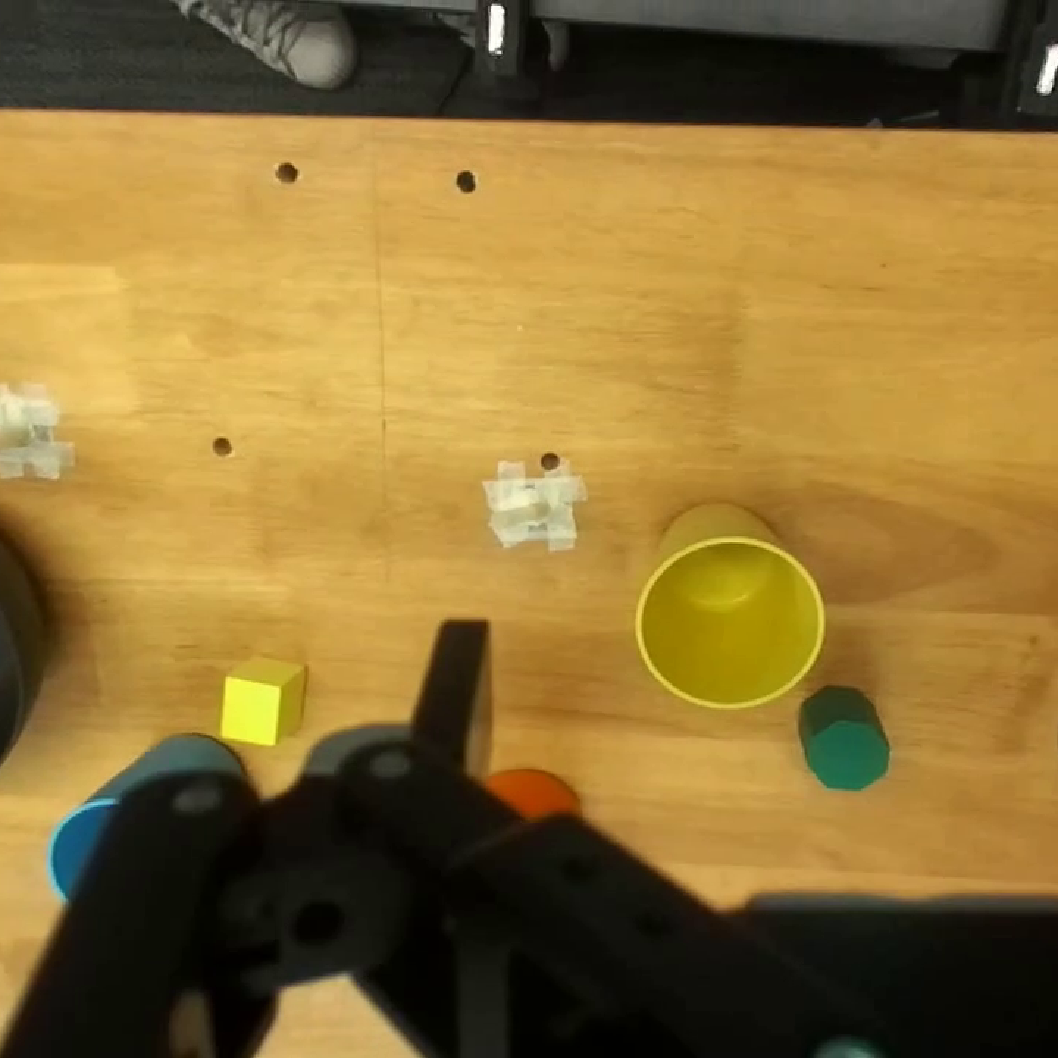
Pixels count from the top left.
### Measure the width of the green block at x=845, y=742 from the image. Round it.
4 centimetres.

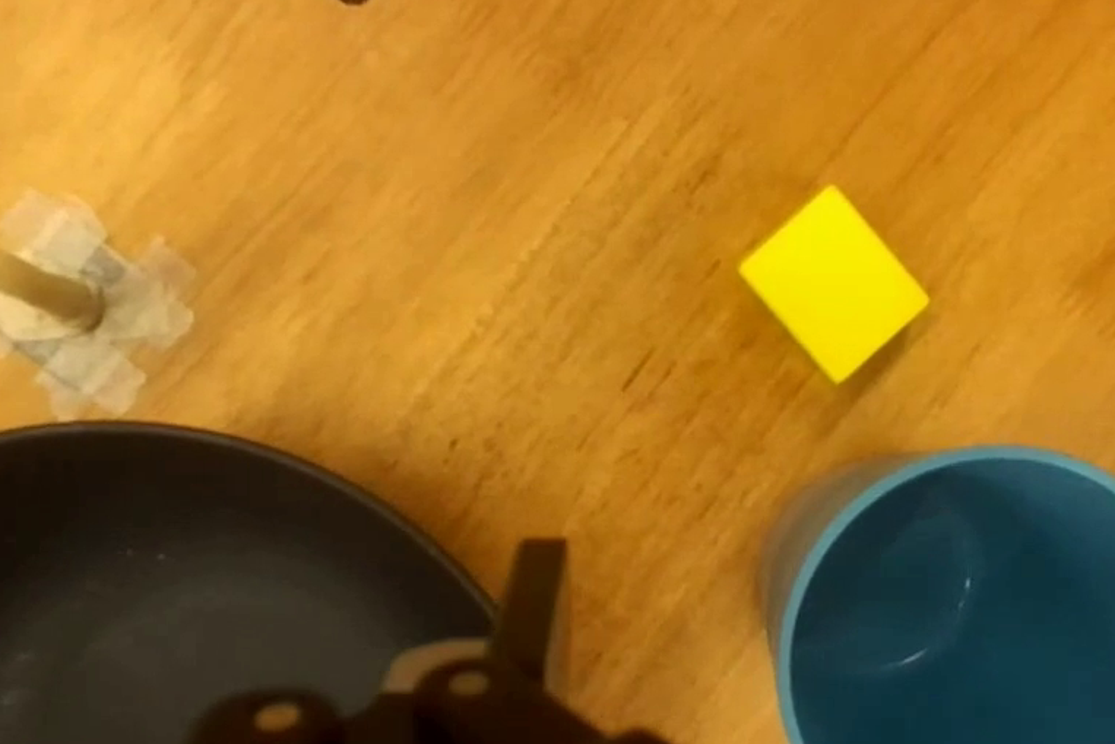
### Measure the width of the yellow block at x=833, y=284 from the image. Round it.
4 centimetres.

